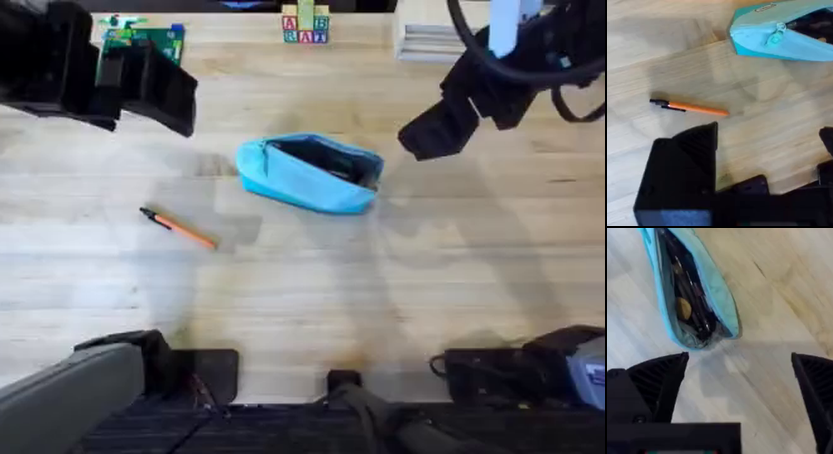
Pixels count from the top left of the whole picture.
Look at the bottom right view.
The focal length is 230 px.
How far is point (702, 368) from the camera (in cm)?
39.1
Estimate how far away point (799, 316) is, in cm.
39.2
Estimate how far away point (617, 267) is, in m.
0.389
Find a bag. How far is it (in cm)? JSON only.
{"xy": [691, 291], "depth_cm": 35.4}
